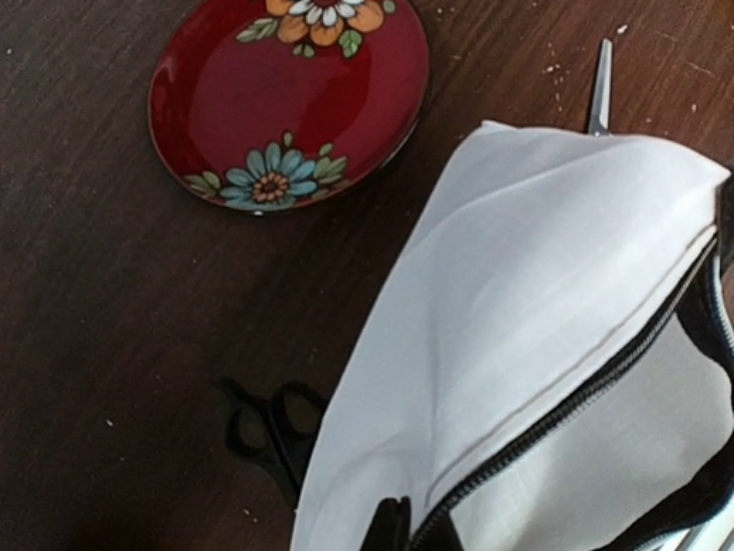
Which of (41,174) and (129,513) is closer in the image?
(129,513)

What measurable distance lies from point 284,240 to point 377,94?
0.291 feet

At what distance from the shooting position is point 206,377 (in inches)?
9.27

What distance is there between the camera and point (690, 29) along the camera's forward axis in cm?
22.9

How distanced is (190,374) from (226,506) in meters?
0.07

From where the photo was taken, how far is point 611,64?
0.759 feet

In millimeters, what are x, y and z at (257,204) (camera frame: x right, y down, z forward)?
(-53, -34, 225)

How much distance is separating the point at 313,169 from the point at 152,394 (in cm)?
14.8

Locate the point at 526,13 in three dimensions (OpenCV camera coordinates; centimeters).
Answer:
(9.1, -15.5, 24.1)

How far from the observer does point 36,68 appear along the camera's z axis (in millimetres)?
279

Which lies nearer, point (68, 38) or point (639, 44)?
point (639, 44)

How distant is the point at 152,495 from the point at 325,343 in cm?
13.5

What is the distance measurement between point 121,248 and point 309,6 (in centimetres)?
17.6

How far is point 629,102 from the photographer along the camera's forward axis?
0.23m

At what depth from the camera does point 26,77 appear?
27.9cm

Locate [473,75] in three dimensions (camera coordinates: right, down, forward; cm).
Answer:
(5.7, -10.9, 23.9)

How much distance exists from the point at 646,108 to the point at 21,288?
1.304 feet

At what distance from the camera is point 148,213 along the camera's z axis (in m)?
0.25

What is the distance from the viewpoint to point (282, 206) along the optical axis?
0.22 m

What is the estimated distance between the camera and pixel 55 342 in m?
0.25

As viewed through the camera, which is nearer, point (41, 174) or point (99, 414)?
point (99, 414)
